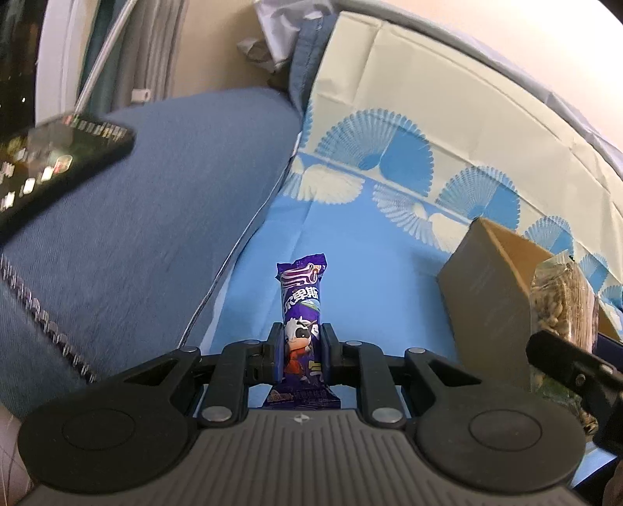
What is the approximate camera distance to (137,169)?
0.153 metres

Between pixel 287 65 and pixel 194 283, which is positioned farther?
pixel 287 65

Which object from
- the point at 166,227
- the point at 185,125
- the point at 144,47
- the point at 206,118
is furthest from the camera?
the point at 144,47

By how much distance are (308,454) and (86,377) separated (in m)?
0.102

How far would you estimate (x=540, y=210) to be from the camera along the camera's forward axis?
0.599 m

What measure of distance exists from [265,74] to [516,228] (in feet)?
2.691

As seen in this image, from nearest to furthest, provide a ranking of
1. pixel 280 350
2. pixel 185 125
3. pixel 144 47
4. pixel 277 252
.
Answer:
pixel 280 350
pixel 185 125
pixel 277 252
pixel 144 47

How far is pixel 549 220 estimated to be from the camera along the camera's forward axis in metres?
0.603

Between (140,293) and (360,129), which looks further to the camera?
(360,129)

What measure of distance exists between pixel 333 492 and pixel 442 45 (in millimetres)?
772

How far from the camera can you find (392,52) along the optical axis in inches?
19.72

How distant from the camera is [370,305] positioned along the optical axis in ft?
1.182

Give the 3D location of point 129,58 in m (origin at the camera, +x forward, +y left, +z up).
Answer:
(0.465, 0.413, 0.477)

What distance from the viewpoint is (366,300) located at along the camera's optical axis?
1.198 ft

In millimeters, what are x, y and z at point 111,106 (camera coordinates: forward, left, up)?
(515, 470, 375)

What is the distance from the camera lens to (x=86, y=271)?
0.103 metres

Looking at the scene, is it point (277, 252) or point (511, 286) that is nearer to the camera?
point (511, 286)

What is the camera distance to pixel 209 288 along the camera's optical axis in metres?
0.247

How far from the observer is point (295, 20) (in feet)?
1.646

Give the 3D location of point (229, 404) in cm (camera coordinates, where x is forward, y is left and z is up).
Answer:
(6.3, 1.8, -3.5)

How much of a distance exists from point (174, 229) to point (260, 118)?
0.906ft

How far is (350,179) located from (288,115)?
7.99 inches
